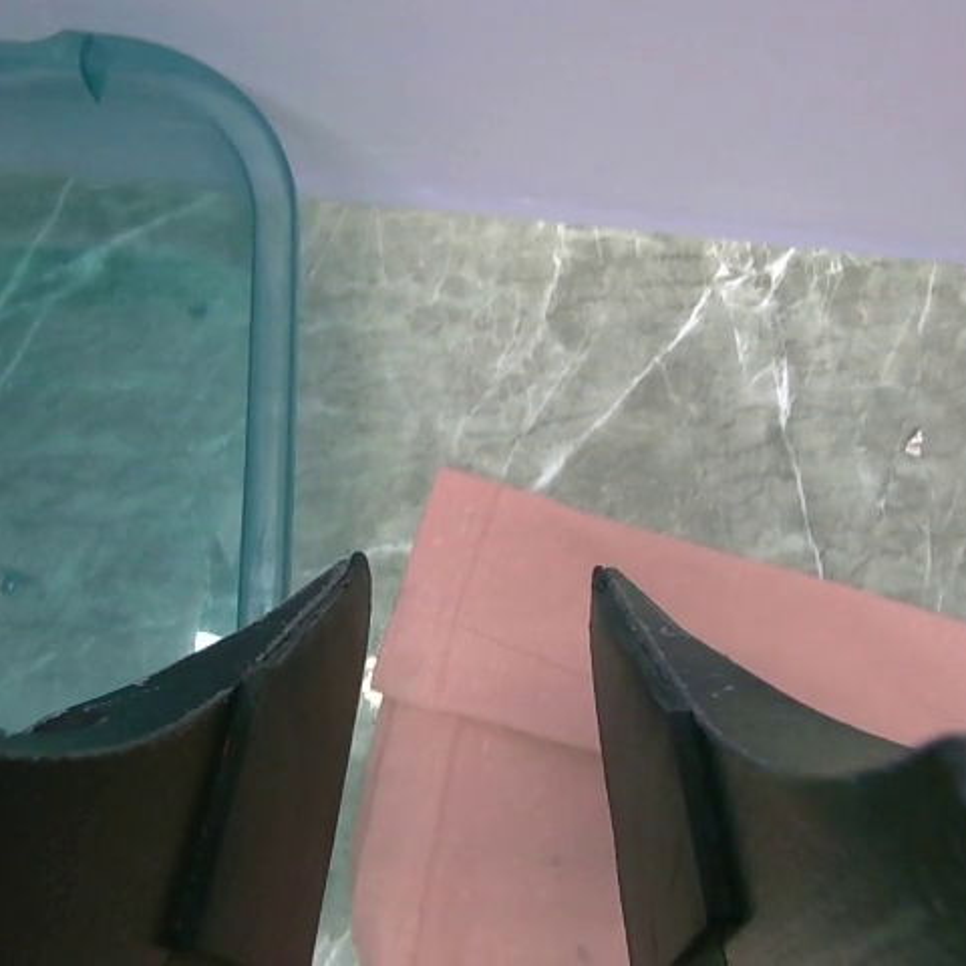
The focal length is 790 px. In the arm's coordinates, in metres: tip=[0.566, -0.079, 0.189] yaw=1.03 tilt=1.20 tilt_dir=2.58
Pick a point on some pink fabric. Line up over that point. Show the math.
Pink fabric: at (484, 850)
Spot straight below the gripper: (469, 667)
Gap right in the picture ≈ 0.008 m
Gap up in the picture ≈ -0.065 m
Picture right, in the arm's axes = (cos(yaw), sin(yaw)) = (cos(1.03), sin(1.03)) = (0.515, 0.857)
Picture up, in the arm's axes = (-sin(yaw), cos(yaw)) = (-0.857, 0.515)
Move = gap right * picture right + gap up * picture up = 0.008 * (0.515, 0.857) + (-0.065) * (-0.857, 0.515) = (0.060, -0.027) m
Goal = tip + move = (0.566, -0.079) + (0.060, -0.027) = (0.626, -0.106) m
Length of the move = sqrt(0.060^2 + (-0.027)^2) = 0.066 m
Lined up to begin with (within 0.02 m)? 0.066 >= 0.02, so no
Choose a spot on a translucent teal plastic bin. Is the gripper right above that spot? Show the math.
Translucent teal plastic bin: at (85, 232)
Spot straight below the gripper: (469, 667)
Gap right in the picture ≈ -0.178 m
Gap up in the picture ≈ 0.185 m
Picture right, in the arm's axes = (cos(yaw), sin(yaw)) = (cos(1.03), sin(1.03)) = (0.515, 0.857)
Picture up, in the arm's axes = (-sin(yaw), cos(yaw)) = (-0.857, 0.515)
Move = gap right * picture right + gap up * picture up = -0.178 * (0.515, 0.857) + 0.185 * (-0.857, 0.515) = (-0.250, -0.057) m
Goal = tip + move = (0.566, -0.079) + (-0.250, -0.057) = (0.316, -0.136) m
Length of the move = sqrt((-0.250)^2 + (-0.057)^2) = 0.256 m
Lined up (within 0.02 m)? 0.256 >= 0.02, so no
